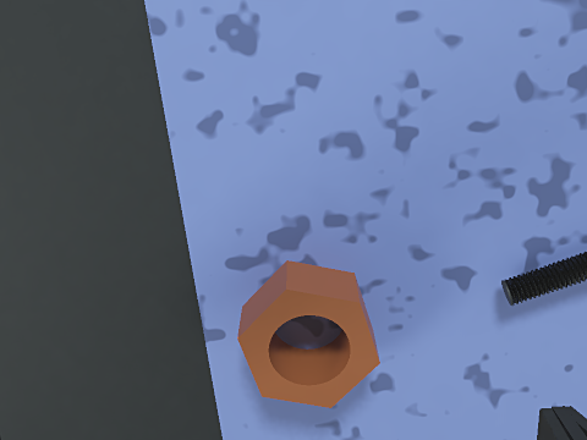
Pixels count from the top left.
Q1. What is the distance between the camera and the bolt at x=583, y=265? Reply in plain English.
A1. From where the picture was taken, the bolt at x=583, y=265 is about 13.3 cm away.

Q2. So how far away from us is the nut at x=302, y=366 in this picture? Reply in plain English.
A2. In camera coordinates, the nut at x=302, y=366 has a depth of 14.2 cm.

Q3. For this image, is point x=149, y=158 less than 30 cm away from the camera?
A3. yes

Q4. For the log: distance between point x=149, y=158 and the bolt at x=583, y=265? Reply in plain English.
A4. The estimated distance from the bolt at x=583, y=265 to point x=149, y=158 is 9.1 cm.

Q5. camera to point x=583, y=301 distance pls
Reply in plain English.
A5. Measured from the camera, point x=583, y=301 is 14.3 cm away.

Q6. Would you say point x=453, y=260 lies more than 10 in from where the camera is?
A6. no

